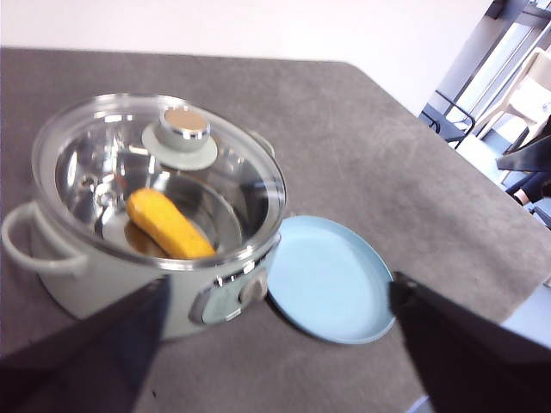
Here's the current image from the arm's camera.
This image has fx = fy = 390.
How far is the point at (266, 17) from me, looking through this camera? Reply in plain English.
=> Looking through the camera, the point at (266, 17) is about 926 mm away.
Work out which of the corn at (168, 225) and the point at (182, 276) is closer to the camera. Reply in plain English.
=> Of the corn at (168, 225) and the point at (182, 276), the one in front from the camera's view is the point at (182, 276).
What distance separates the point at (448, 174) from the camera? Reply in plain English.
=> In camera coordinates, the point at (448, 174) has a depth of 892 mm.
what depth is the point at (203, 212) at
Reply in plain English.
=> The estimated depth of the point at (203, 212) from the camera is 481 mm.
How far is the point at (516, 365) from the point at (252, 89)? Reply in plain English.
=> The direct distance between the point at (516, 365) and the point at (252, 89) works out to 837 mm.
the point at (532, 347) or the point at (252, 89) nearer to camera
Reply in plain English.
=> Of the point at (532, 347) and the point at (252, 89), the camera is closer to the point at (532, 347).
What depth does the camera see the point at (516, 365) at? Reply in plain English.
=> The range from the camera to the point at (516, 365) is 76 mm.
